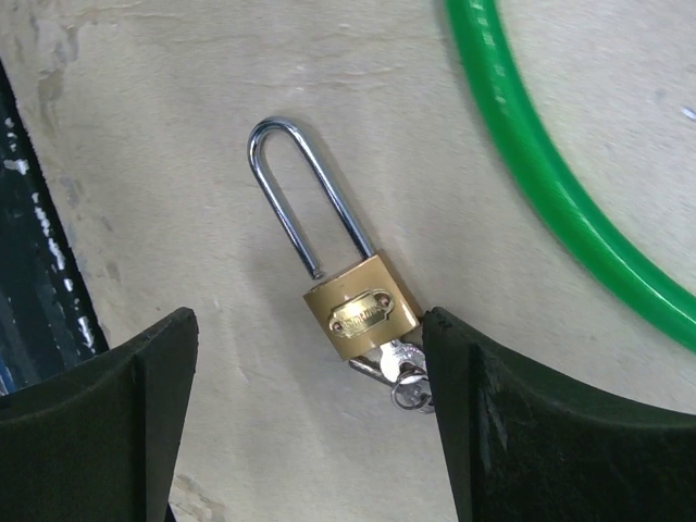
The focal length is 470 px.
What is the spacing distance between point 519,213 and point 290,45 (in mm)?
85

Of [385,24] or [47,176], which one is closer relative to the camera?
[385,24]

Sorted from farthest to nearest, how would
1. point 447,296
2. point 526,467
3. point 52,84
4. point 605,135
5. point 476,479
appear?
point 52,84 > point 447,296 > point 605,135 > point 476,479 > point 526,467

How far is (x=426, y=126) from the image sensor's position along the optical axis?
0.140 metres

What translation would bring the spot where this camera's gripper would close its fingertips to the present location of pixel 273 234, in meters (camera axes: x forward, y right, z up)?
(0.013, -0.014, 0.027)

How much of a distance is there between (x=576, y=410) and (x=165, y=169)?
0.150 metres

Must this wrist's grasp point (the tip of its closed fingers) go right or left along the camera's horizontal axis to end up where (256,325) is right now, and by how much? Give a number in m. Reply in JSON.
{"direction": "left", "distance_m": 0.022}

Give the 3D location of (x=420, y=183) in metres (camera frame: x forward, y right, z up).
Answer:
(0.144, 0.021, 0.023)

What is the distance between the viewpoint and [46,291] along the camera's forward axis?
0.647 feet

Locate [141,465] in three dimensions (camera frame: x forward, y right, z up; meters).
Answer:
(0.096, -0.044, -0.043)

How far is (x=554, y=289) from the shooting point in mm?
141

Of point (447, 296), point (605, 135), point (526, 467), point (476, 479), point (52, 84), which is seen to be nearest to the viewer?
point (526, 467)

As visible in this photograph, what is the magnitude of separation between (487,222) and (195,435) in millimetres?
148

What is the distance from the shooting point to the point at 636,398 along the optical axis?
14.3cm

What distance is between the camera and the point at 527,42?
12.7cm

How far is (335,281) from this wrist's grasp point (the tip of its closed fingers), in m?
0.014

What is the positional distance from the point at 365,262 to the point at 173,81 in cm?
9.1

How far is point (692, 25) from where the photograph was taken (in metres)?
0.118

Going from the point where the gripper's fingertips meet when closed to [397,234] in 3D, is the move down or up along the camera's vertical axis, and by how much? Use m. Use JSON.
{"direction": "up", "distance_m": 0.026}

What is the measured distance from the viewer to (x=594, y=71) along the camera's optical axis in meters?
0.125

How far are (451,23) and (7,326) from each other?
0.734 feet

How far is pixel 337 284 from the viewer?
15.0cm

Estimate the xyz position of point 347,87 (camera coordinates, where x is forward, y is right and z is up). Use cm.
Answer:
(14.3, 0.0, 5.2)

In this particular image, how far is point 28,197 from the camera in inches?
7.34

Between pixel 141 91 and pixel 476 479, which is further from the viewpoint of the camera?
pixel 141 91

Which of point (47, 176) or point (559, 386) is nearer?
point (559, 386)
